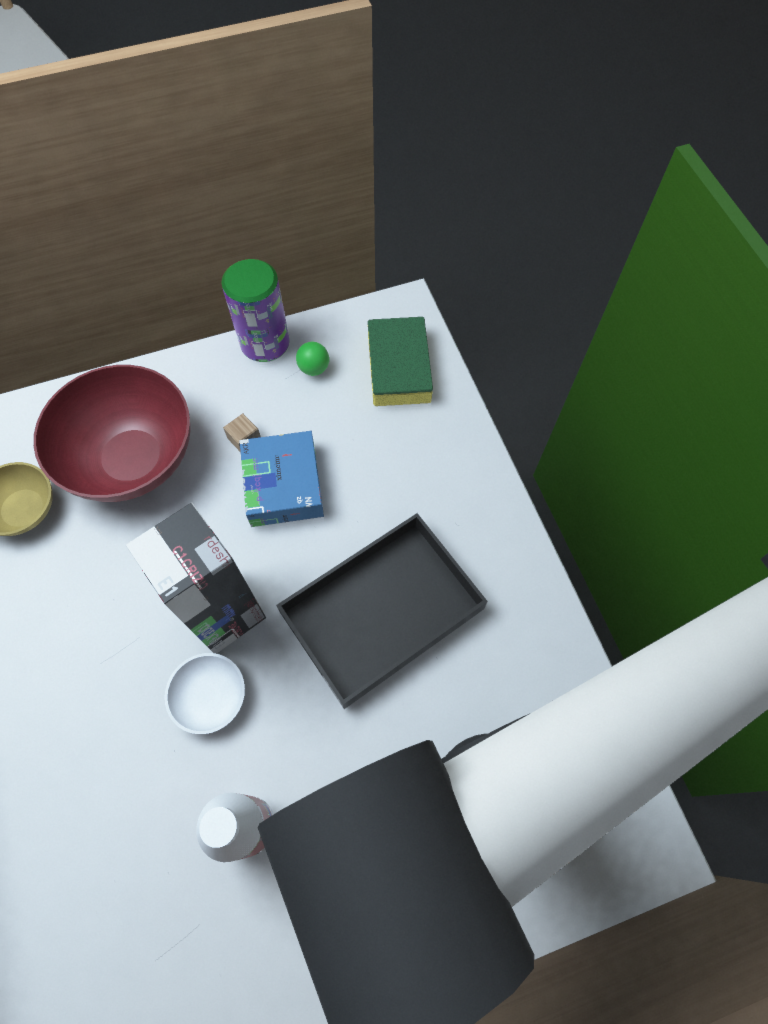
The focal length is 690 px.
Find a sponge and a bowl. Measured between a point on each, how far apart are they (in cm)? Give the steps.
Sponge: at (399, 361), depth: about 87.1 cm
Bowl: at (204, 693), depth: about 73.1 cm
Difference in the image plane: about 43.6 cm
Depth difference = 87.1 - 73.1 = 14.0 cm
Distance = sqrt(difference in the image plane^2 + depth difference^2) = sqrt(43.6^2 + 14.0^2) = 45.8 cm
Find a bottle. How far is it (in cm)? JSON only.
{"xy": [232, 826], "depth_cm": 55.9}
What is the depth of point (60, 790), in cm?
69.5
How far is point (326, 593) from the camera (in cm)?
77.7
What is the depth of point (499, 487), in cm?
83.5
